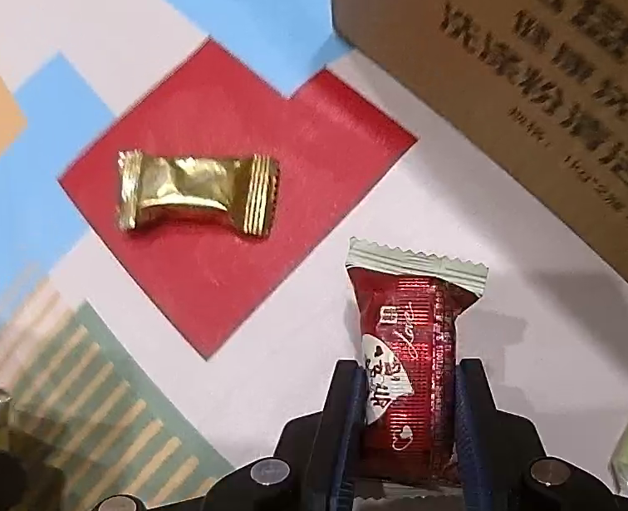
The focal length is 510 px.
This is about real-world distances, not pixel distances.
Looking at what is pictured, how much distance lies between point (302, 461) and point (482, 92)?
118 mm

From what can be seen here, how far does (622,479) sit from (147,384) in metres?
0.161

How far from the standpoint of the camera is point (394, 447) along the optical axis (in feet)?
0.349

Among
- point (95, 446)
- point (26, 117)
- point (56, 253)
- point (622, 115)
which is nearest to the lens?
point (622, 115)

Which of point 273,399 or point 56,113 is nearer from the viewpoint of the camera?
point 273,399

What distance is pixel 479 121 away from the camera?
0.160 meters

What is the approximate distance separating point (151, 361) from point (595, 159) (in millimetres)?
152

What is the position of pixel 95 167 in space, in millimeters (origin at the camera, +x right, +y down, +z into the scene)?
(-87, -33, 187)

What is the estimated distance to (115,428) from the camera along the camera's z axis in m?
0.159

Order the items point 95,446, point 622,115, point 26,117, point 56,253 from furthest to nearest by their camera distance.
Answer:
point 26,117
point 56,253
point 95,446
point 622,115

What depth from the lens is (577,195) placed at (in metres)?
0.144

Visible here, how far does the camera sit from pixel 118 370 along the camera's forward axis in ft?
0.540

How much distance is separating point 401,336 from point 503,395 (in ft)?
0.201

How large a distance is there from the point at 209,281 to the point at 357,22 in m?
0.105

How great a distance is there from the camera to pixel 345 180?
0.176 meters

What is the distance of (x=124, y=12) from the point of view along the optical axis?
0.691 ft

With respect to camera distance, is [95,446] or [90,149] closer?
[95,446]

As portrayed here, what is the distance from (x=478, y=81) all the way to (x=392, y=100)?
45 mm

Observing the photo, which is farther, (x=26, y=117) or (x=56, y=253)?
(x=26, y=117)

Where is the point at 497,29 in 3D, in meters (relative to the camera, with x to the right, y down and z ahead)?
(0.046, -0.059, 0.118)

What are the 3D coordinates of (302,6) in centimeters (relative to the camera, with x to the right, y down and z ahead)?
(-0.8, -10.6, 20.2)

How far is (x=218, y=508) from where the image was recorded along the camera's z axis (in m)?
0.073

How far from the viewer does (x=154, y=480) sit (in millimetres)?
153
